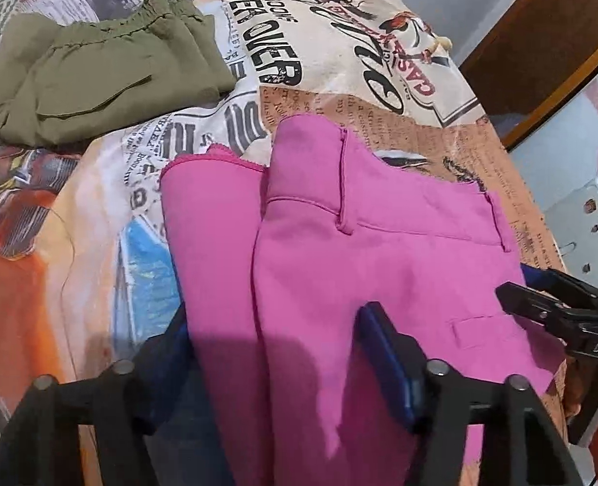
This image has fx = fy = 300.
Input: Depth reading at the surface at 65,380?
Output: 10.4 cm.
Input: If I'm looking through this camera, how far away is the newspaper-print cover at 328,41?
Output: 27.2 cm.
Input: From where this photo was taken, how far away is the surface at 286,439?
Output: 8.4 cm.
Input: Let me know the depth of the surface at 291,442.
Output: 8.3 cm.
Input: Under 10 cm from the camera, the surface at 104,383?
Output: Yes.
